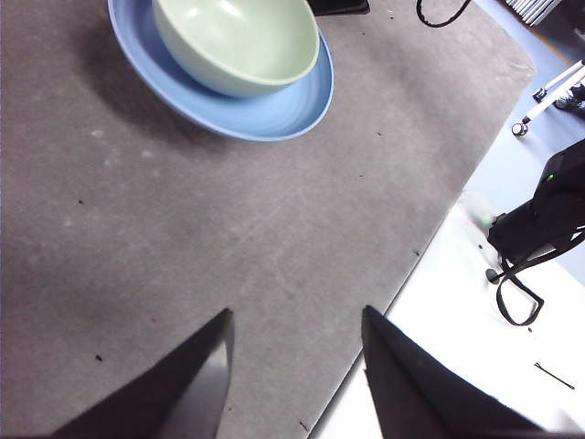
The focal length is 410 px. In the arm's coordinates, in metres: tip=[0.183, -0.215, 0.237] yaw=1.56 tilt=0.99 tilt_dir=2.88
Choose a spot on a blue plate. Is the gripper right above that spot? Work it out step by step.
Blue plate: at (283, 114)
Going straight down, the gripper lands at: (192, 423)
Gap right in the image ≈ 0.046 m
Gap up in the image ≈ 0.282 m
Image right, in the arm's axes = (cos(yaw), sin(yaw)) = (cos(1.56), sin(1.56)) = (0.011, 1.000)
Image up, in the arm's axes = (-sin(yaw), cos(yaw)) = (-1.000, 0.011)
Move = gap right × image right + gap up × image up = 0.046 × (0.011, 1.000) + 0.282 × (-1.000, 0.011) = (-0.281, 0.049) m
Goal = tip + move = (0.183, -0.215) + (-0.281, 0.049) = (-0.098, -0.166) m
Length of the move = √((-0.281)² + 0.049²) = 0.285 m
Lined up (within 0.02 m)? 0.285 ≥ 0.02, so no
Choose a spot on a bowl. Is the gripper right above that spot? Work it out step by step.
Bowl: at (244, 48)
Going straight down, the gripper lands at: (192, 423)
Gap right in the image ≈ -0.004 m
Gap up in the image ≈ 0.348 m
Image right, in the arm's axes = (cos(yaw), sin(yaw)) = (cos(1.56), sin(1.56)) = (0.011, 1.000)
Image up, in the arm's axes = (-sin(yaw), cos(yaw)) = (-1.000, 0.011)
Move = gap right × image right + gap up × image up = -0.004 × (0.011, 1.000) + 0.348 × (-1.000, 0.011) = (-0.348, 0.000) m
Goal = tip + move = (0.183, -0.215) + (-0.348, 0.000) = (-0.165, -0.215) m
Length of the move = √((-0.348)² + 0.000²) = 0.348 m
Lined up (within 0.02 m)? 0.348 ≥ 0.02, so no
